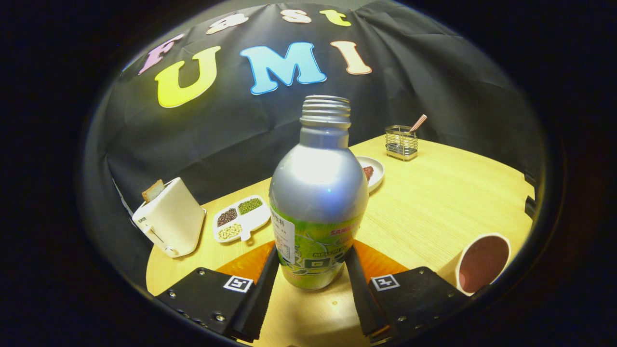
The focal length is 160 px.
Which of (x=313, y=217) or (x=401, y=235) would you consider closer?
(x=313, y=217)

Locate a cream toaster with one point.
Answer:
(170, 222)

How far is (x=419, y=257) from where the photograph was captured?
16.6cm

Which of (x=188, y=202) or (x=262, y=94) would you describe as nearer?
(x=188, y=202)

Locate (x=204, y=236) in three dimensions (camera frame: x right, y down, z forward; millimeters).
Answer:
(-264, 159, 292)

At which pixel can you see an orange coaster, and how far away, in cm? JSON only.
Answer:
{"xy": [243, 264], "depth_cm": 9.4}

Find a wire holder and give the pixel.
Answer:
(401, 142)

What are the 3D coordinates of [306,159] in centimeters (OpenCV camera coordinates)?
(-0.4, -1.2, 8.1)

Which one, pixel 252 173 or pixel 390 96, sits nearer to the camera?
pixel 252 173

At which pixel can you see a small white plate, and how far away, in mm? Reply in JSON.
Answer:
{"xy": [375, 172], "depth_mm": 396}

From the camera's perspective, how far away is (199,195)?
1.628ft

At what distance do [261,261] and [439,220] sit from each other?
0.971ft

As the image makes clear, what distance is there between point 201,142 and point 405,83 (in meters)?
1.134

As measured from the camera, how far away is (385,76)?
26.87 inches

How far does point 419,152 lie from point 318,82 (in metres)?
0.539

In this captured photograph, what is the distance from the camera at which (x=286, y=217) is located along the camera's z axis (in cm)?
8.3

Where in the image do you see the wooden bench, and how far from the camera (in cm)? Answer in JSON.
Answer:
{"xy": [434, 211], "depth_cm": 23.7}

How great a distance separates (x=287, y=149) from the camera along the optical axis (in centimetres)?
61.3

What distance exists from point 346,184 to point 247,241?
0.914 ft

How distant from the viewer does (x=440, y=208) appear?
0.238 meters

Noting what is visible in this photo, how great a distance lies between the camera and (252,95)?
490 mm

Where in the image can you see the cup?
(481, 262)

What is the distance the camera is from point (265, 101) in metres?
0.520
